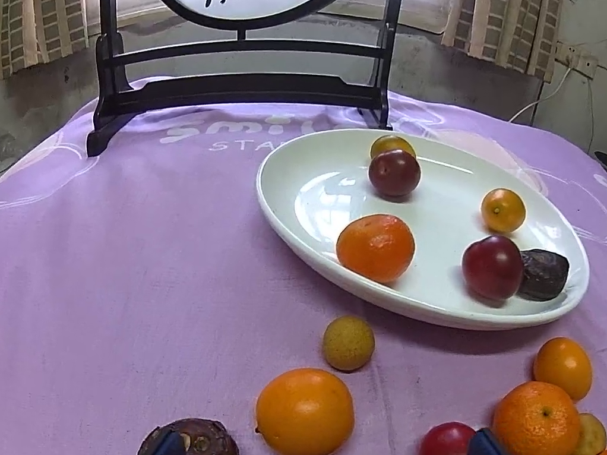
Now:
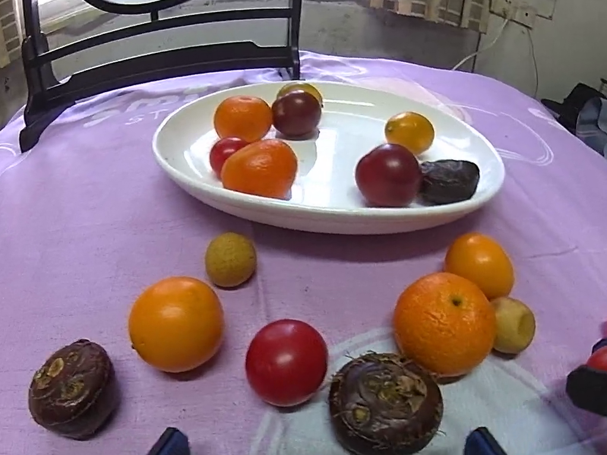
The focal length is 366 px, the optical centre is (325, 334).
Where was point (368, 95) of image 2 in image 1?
[457, 157]
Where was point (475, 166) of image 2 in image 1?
[566, 261]
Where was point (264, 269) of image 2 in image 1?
[378, 355]
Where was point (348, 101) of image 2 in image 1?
[438, 160]
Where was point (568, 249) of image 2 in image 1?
out of view
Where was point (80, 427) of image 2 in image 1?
out of view
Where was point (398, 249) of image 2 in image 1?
[494, 342]
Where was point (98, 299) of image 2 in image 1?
[202, 362]
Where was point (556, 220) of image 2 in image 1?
out of view
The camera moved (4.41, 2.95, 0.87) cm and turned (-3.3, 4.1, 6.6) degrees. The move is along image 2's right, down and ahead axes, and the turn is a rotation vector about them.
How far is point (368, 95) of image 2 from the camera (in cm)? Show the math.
In image 1: (457, 157)
Lens distortion: too large to triangulate
Estimated depth: about 30.7 cm
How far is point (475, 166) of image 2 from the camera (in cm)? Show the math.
In image 1: (566, 261)
Lens distortion: too large to triangulate
Estimated depth: about 20.6 cm
